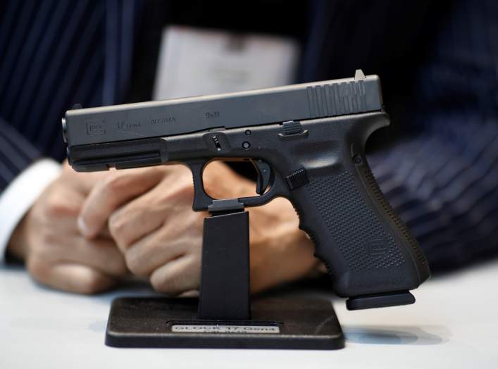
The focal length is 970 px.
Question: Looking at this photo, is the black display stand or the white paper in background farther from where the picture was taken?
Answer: the white paper in background

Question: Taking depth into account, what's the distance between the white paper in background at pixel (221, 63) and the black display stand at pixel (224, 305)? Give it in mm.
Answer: 252 mm

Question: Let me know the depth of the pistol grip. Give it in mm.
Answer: 566 mm

